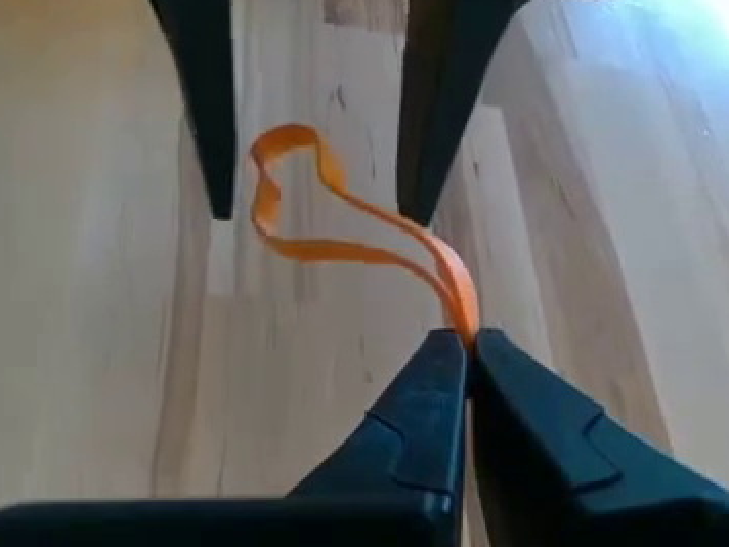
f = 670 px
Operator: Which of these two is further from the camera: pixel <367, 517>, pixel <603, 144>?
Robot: Pixel <603, 144>
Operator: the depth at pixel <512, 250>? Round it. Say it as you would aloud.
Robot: Twenty-eight centimetres
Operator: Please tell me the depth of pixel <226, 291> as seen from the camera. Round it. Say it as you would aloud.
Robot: Twenty-four centimetres
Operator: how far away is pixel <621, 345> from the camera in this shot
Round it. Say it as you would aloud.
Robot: Twenty-seven centimetres
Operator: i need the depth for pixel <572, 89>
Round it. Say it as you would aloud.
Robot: Thirty-four centimetres
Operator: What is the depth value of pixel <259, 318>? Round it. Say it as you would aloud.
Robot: Twenty-three centimetres
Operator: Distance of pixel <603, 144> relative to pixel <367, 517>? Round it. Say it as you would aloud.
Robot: Thirty-three centimetres
